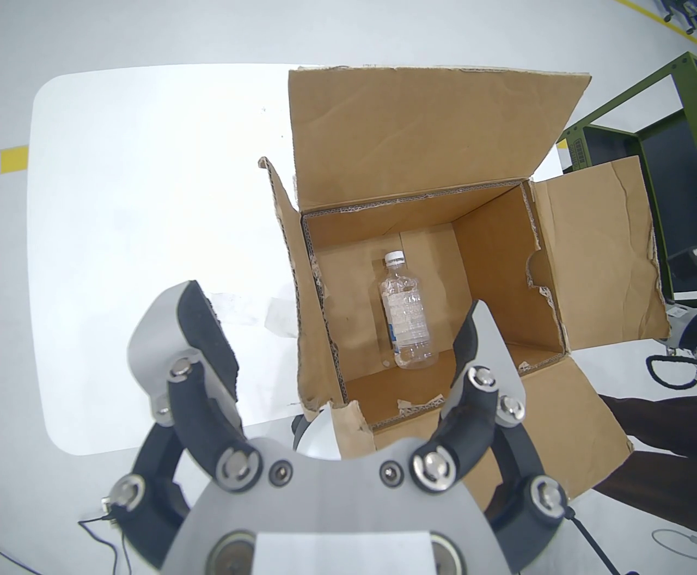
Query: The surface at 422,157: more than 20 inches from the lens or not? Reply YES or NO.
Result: NO
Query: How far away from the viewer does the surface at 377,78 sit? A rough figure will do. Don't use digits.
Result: Seven inches
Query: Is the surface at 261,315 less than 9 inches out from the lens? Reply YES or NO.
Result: NO
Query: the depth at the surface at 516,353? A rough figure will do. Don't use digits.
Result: Fourteen inches
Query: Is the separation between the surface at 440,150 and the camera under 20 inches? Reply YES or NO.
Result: YES
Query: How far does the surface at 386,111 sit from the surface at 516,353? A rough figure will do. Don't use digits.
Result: Fourteen inches
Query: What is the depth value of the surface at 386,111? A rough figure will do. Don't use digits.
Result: Eight inches
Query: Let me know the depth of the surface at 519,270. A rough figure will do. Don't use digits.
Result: Fifteen inches
